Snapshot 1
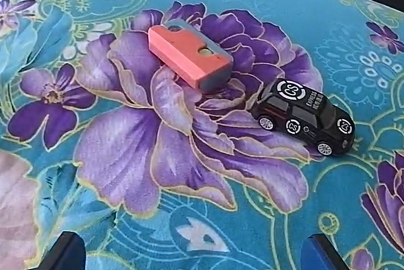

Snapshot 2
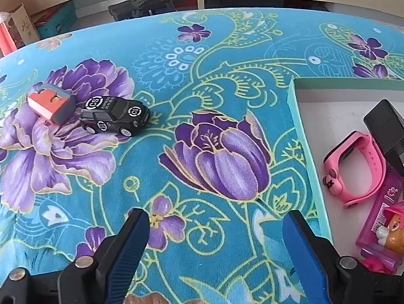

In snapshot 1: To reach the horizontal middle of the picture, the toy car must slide left.
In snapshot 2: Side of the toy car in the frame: left.
